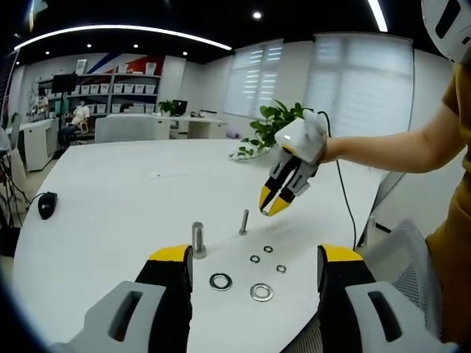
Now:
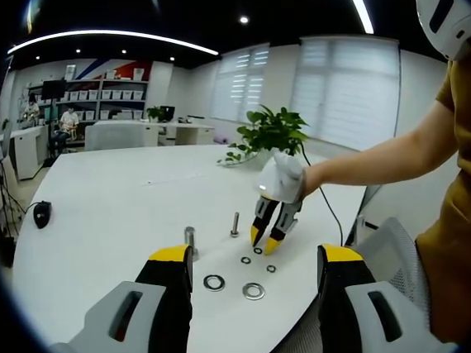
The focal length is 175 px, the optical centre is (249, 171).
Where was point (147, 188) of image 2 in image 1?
[156, 181]
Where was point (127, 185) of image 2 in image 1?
[136, 177]
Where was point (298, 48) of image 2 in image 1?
[312, 45]
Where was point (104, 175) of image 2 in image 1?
[113, 167]
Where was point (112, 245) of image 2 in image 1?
[117, 239]
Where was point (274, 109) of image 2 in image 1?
[288, 104]
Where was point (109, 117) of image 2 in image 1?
[120, 111]
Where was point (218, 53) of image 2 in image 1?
[231, 48]
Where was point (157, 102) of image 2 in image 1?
[169, 96]
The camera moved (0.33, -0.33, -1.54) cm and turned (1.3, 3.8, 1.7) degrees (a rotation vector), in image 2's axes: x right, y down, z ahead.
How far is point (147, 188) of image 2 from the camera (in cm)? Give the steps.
In image 1: (156, 181)
Lens distortion: too large to triangulate
Depth by eye ≈ 50.4 cm
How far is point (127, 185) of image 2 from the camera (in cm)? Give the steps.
In image 1: (136, 177)
Lens distortion: too large to triangulate
Depth by eye ≈ 48.9 cm
